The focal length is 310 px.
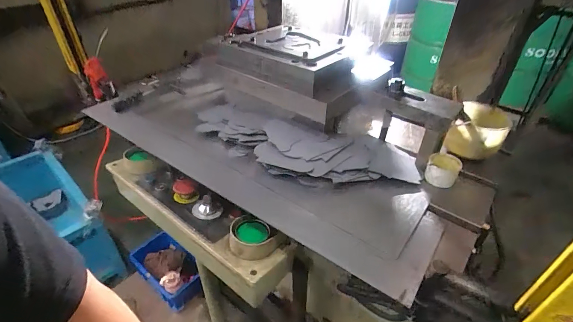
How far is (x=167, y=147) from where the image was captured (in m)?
0.776

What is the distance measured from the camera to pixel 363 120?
814 millimetres

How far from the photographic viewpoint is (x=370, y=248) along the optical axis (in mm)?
547

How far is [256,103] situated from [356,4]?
1.571 metres

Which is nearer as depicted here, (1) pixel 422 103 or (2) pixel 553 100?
(1) pixel 422 103

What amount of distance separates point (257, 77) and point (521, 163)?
1724 millimetres

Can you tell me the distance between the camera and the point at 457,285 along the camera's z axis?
46.6cm

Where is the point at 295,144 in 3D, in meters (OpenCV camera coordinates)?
(0.020, -0.037, 0.711)

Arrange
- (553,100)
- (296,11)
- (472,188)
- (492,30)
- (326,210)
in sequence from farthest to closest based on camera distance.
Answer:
(553,100) > (296,11) > (492,30) > (472,188) > (326,210)

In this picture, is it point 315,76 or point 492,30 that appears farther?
point 492,30

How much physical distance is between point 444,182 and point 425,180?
4.0 centimetres

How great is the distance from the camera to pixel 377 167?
0.701 metres

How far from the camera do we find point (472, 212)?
69.8 cm

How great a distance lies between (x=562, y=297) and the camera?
0.316 metres

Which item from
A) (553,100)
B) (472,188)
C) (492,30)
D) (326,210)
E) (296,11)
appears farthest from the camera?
(553,100)

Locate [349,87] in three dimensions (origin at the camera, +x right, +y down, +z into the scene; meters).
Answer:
(0.155, -0.182, 0.756)

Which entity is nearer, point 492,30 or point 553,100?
point 492,30

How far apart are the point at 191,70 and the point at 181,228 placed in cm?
66.0

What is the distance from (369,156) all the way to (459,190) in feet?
0.744

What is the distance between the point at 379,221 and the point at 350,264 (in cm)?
11.7

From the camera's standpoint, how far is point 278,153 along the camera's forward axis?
0.711 metres

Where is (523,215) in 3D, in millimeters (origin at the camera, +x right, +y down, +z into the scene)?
(1367, 317, 1774)

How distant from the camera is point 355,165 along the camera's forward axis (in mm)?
686
